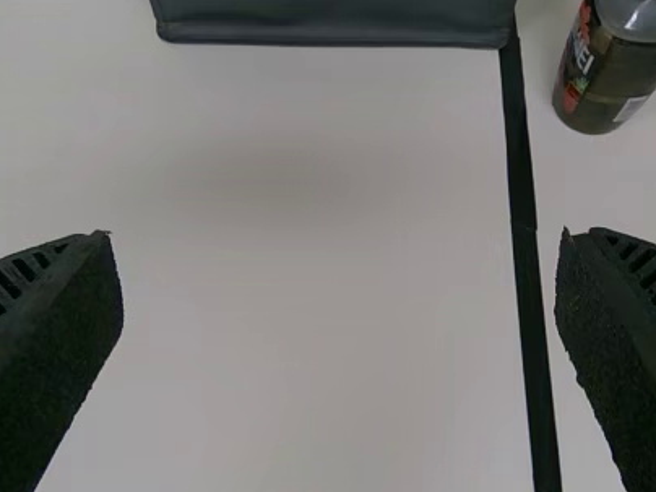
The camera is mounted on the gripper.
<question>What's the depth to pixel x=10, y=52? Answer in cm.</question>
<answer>Approximately 55.2cm.</answer>
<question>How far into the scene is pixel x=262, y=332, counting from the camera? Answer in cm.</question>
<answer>It's about 45.0cm away.</answer>
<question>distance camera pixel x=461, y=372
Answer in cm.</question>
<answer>Somewhere near 43.0cm.</answer>
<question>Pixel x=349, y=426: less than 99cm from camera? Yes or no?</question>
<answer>Yes.</answer>
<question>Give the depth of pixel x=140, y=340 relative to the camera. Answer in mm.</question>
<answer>454mm from the camera.</answer>
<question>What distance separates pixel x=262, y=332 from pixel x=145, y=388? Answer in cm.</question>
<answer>Around 8.4cm, point to point.</answer>
